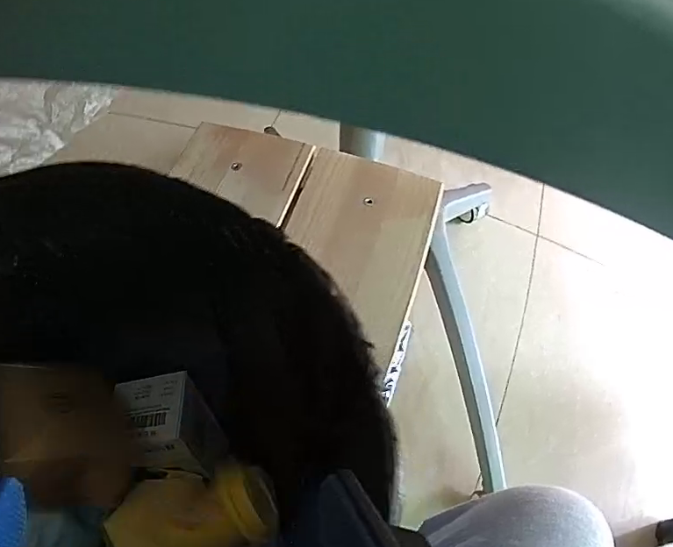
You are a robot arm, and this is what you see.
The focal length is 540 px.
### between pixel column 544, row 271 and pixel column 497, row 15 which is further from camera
pixel column 544, row 271

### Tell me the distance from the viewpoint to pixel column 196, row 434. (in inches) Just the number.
11

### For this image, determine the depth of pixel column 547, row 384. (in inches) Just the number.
35

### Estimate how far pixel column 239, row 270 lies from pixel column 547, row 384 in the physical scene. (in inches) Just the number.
33

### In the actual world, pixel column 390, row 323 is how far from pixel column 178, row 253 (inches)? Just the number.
10

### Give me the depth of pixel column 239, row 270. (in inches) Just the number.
7

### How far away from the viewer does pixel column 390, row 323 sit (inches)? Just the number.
17

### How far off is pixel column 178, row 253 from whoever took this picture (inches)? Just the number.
8

